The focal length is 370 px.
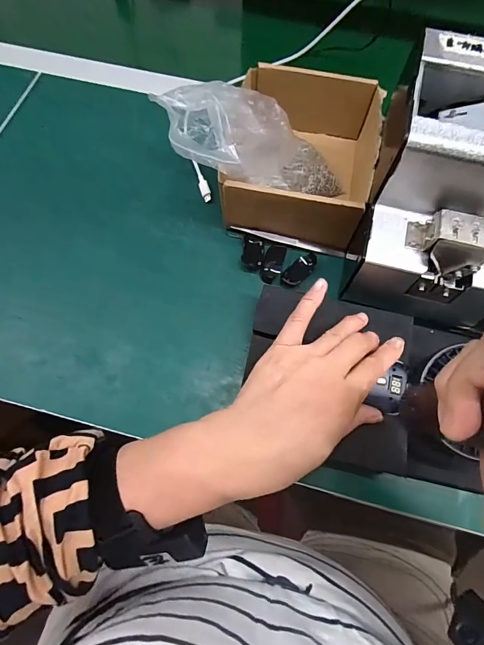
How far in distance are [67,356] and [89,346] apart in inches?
0.81

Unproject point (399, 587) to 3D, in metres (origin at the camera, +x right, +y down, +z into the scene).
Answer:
(0.172, 0.291, 0.405)

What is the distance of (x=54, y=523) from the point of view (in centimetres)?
21.1

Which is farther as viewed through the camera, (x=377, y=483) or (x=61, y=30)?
(x=61, y=30)

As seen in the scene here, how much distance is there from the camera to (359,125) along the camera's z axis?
1.402ft

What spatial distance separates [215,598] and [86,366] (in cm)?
21.2

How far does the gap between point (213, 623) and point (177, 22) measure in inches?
60.06

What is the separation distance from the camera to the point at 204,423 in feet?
0.813

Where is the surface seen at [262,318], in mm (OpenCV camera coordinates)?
(18, -3, 331)

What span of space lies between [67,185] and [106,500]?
1.392 ft

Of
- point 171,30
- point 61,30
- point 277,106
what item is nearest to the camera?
point 277,106

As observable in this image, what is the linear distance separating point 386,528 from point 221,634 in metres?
0.268

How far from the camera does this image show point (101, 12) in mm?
1051

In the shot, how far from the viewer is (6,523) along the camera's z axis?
0.217 metres

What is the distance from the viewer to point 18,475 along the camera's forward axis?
0.733ft

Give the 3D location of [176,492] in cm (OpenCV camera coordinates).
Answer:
(-4.0, 10.4, 22.6)

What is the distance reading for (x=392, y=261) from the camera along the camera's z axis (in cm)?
29.3

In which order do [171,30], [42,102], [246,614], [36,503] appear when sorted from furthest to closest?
[171,30], [42,102], [246,614], [36,503]

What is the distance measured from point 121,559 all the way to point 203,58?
1.539 meters

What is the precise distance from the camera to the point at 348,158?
1.420 feet

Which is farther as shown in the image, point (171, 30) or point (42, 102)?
point (171, 30)

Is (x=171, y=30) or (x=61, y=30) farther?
(x=171, y=30)

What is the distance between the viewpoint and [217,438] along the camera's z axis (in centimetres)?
23.8
